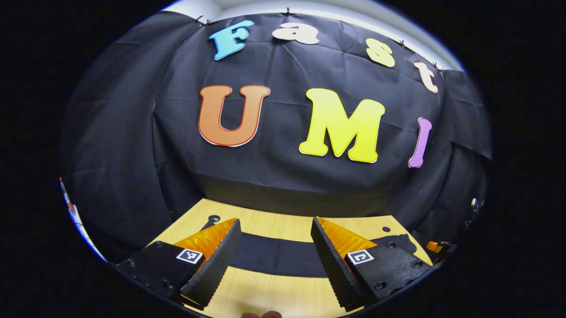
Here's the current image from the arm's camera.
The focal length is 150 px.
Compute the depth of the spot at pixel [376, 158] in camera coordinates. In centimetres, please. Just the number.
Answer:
57.0
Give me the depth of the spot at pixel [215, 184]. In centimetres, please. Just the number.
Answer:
60.9
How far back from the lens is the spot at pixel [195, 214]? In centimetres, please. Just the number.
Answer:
52.9
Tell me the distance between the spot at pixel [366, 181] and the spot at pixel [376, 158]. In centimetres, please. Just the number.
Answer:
12.9
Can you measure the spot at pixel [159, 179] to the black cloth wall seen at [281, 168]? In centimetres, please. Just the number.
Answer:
65.0
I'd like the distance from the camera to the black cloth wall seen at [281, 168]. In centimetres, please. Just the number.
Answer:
57.3
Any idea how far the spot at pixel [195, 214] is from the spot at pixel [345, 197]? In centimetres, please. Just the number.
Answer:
69.1
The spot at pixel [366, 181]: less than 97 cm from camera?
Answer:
yes
